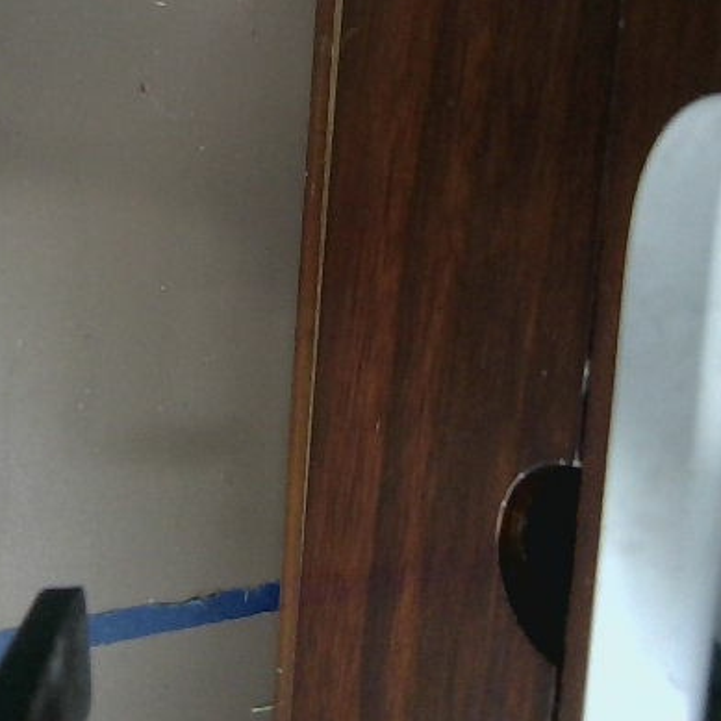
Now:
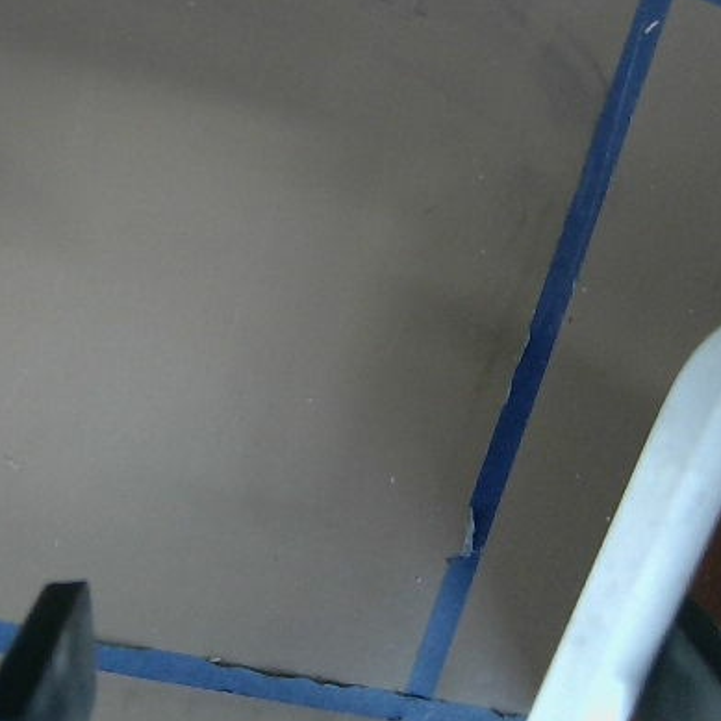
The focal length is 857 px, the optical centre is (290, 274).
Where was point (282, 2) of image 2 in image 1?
out of view
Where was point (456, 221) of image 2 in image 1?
out of view
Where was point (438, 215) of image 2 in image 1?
out of view
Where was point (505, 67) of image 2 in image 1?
out of view
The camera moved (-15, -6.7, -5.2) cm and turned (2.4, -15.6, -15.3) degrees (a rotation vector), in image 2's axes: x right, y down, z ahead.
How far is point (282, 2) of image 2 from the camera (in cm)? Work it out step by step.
Same point in image 1: out of view, so can't triangulate
Depth by eye ≈ 23.5 cm
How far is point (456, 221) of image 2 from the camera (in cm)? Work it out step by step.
Same point in image 1: out of view, so can't triangulate
Depth by eye ≈ 25.4 cm
